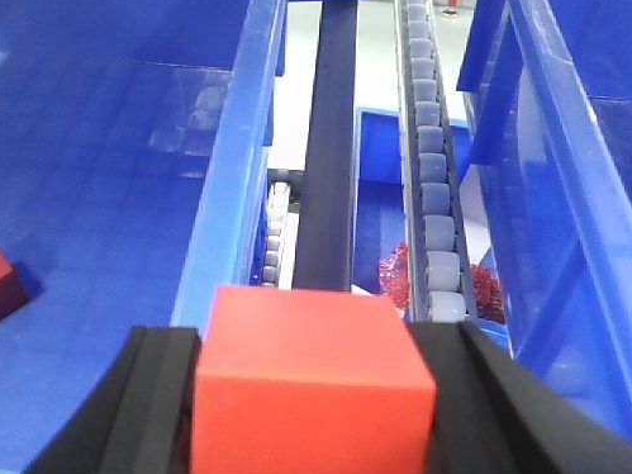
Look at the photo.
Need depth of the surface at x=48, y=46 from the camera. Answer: Estimated at 58.1 centimeters.
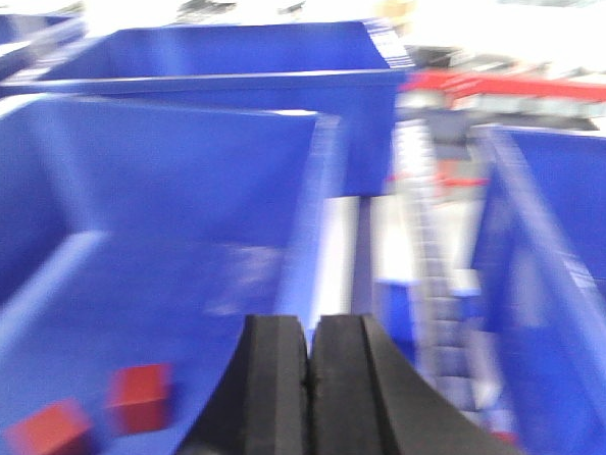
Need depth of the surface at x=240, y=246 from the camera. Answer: Estimated at 60.0 centimeters.
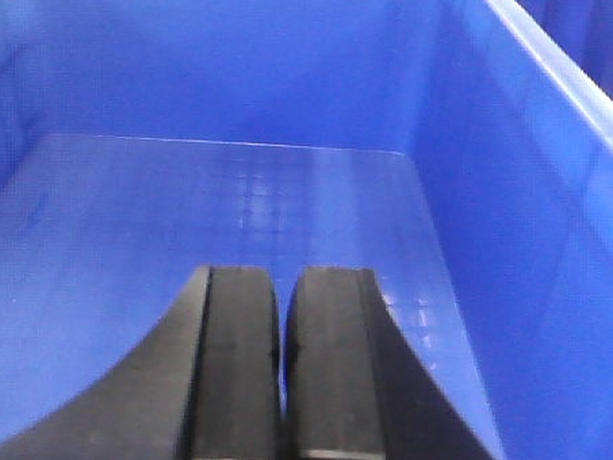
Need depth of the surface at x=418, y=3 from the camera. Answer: Estimated at 45.7 centimeters.
